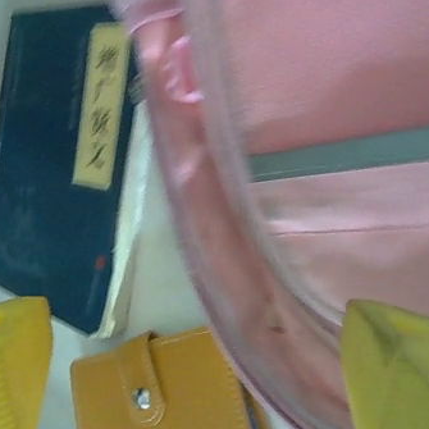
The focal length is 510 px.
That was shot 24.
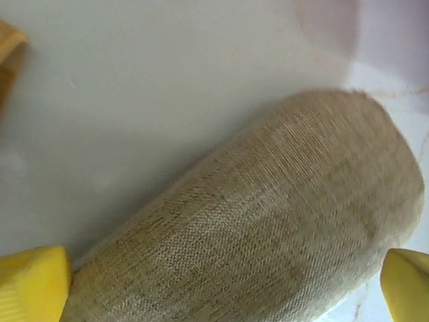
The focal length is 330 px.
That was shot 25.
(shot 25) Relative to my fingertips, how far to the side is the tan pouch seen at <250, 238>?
right 0.3 inches
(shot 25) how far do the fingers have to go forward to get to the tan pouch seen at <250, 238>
0.3 inches
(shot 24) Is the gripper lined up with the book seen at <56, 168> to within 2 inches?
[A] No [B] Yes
A
